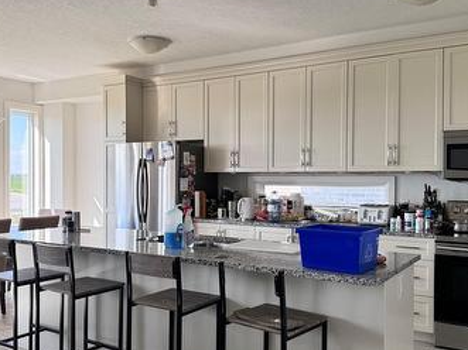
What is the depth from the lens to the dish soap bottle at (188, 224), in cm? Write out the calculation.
Opposite edges: (187, 207), (190, 245)
True size parallel to the image plane ≈ 23.7 cm
Apparent size = √((190 - 187)² + (245 - 207)²) = 38 px
Focal length ≈ 480 px
Depth = focal length × true size / apparent size = 480 × 23.7 / 38 = 299.4 cm
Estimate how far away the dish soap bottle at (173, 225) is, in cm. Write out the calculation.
Opposite edges: (174, 206), (174, 250)
True size parallel to the image plane ≈ 26.9 cm
Apparent size = 250 - 206 = 44 px
Depth = focal length × true size / apparent size = 480 × 26.9 / 44 = 293.5 cm
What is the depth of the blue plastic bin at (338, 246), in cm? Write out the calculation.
Opposite edges: (298, 245), (378, 250)
True size parallel to the image plane ≈ 38.1 cm
Apparent size = √((378 - 298)² + (250 - 245)²) = 80 px
Depth = focal length × true size / apparent size = 480 × 38.1 / 80 = 228.6 cm
